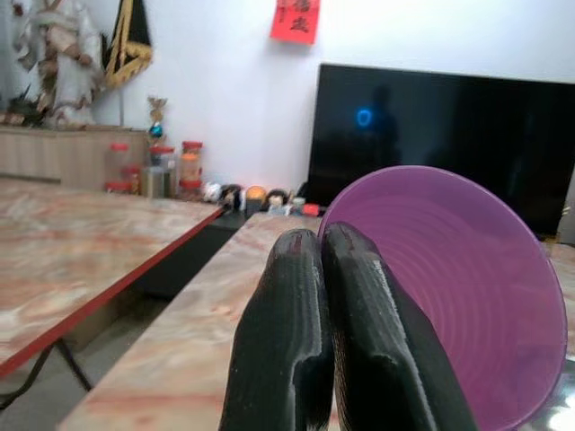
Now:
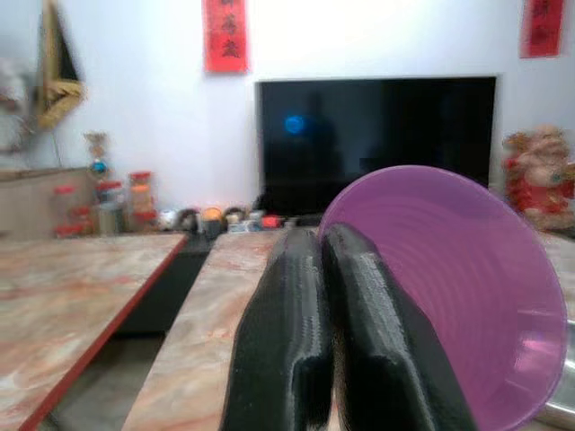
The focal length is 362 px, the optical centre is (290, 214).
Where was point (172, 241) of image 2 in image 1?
[207, 212]
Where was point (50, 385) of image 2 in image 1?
[46, 327]
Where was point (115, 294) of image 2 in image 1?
[136, 251]
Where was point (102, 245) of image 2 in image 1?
[140, 204]
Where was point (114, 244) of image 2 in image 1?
[151, 205]
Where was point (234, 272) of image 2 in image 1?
[257, 251]
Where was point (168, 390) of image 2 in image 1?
[152, 358]
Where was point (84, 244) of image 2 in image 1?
[124, 200]
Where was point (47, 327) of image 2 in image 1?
[63, 271]
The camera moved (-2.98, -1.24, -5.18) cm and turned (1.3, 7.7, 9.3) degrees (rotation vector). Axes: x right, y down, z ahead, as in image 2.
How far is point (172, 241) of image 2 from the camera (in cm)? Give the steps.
Same point in image 1: (207, 212)
Lens distortion: small
With the camera's turn undone = (207, 212) rotated by (-1.3, -7.7, -9.3) degrees = (155, 238)
Disparity in x = 155 - 172 = -17 px
Pixels from centre = 155 - 290 = -135 px
Depth = (focal length × move right - pixels from centre × move ahead) / disparity = (362 × (-2.98) - (-135) × (-5.18)) / (-17) = (-1078.76 - 699.3) / (-17) = -1778.06 / (-17) = 104.6 cm
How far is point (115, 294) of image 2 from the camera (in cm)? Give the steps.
Same point in image 1: (136, 251)
Lens distortion: small
With the camera's turn undone = (136, 251) rotated by (-1.3, -7.7, -9.3) degrees = (84, 293)
Disparity in x = 84 - 115 = -31 px
Pixels from centre = 84 - 290 = -206 px
Depth = (focal length × move right - pixels from centre × move ahead) / disparity = (362 × (-2.98) - (-206) × (-5.18)) / (-31) = (-1078.76 - 1067.08) / (-31) = -2145.84 / (-31) = 69.2 cm
